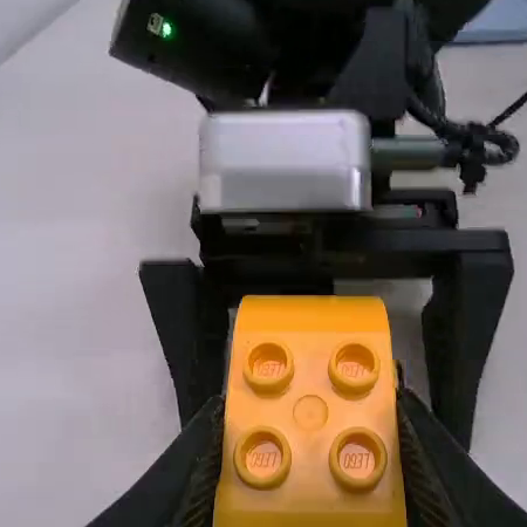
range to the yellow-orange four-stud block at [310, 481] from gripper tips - 0.7 inches
